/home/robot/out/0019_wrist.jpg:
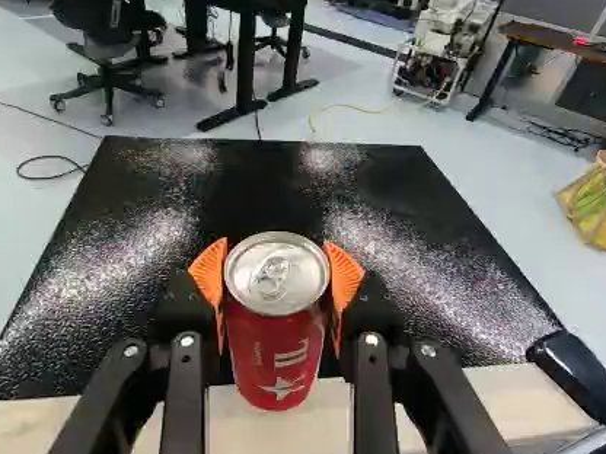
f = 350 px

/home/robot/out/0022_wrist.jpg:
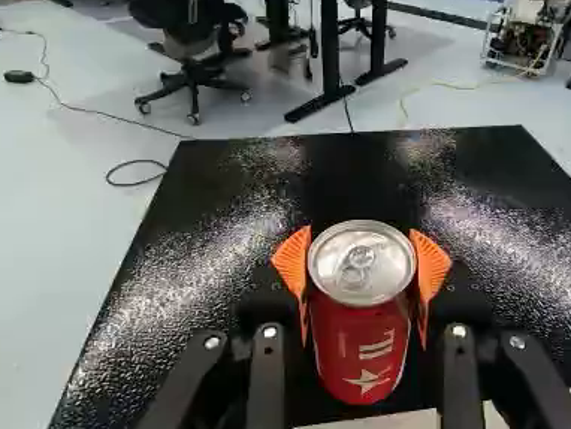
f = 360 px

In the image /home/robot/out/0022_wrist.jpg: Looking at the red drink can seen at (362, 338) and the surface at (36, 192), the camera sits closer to the red drink can seen at (362, 338).
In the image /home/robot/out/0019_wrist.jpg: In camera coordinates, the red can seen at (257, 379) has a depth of 199mm.
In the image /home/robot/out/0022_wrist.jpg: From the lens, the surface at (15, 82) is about 2705mm away.
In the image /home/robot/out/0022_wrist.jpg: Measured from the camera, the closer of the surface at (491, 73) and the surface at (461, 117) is the surface at (461, 117).
